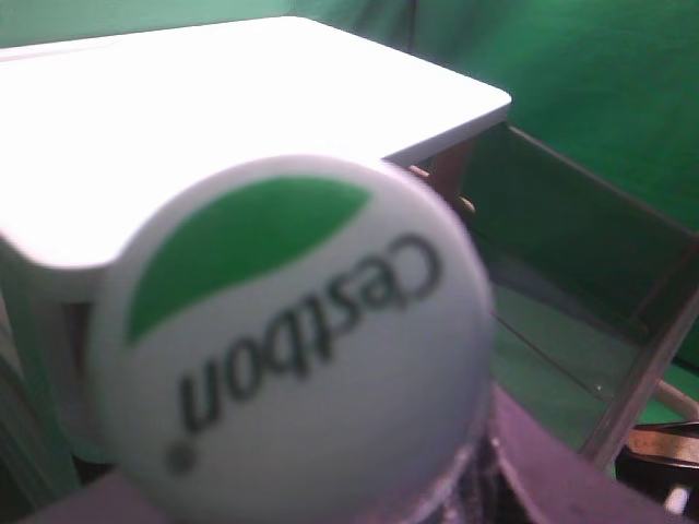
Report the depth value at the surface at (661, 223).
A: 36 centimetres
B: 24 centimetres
A
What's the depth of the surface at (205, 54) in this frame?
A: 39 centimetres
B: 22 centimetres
A
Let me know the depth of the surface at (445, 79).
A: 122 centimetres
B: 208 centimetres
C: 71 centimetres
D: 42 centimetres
D
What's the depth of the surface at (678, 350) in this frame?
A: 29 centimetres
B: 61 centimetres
B
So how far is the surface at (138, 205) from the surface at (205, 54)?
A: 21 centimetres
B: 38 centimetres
A
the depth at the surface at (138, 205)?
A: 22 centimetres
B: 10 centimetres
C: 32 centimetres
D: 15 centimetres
A
